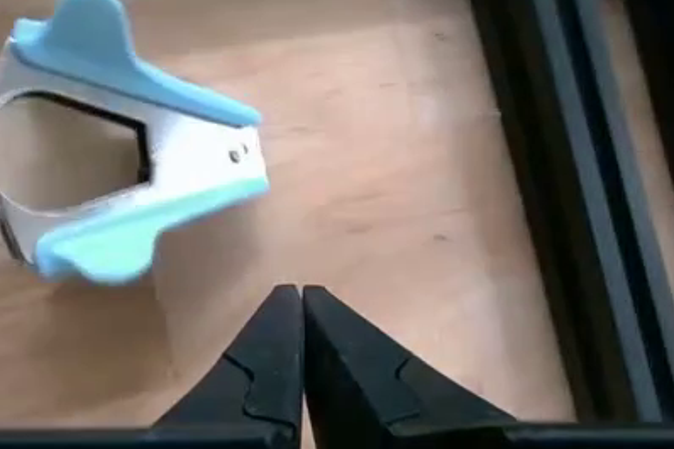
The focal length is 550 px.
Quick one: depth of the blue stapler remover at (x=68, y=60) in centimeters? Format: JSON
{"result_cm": 10}

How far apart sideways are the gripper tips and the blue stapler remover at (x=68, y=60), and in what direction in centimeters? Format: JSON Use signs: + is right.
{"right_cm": -4}

